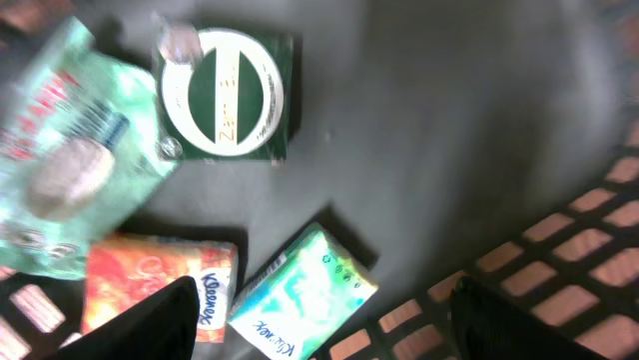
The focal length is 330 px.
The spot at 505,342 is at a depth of 6.4 cm.
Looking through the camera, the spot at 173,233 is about 19.3 cm away.
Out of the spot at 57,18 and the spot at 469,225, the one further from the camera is the spot at 469,225.
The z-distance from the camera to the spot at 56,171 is 14.6 cm.
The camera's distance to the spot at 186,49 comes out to 14.4 cm.
